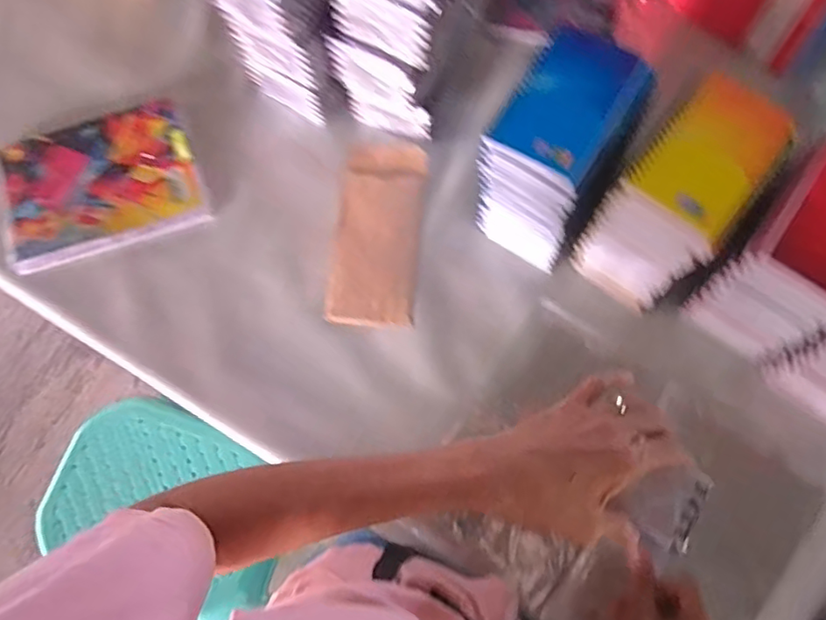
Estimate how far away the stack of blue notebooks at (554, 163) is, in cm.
53.2
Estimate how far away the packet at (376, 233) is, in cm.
59.8
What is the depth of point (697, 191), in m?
0.475
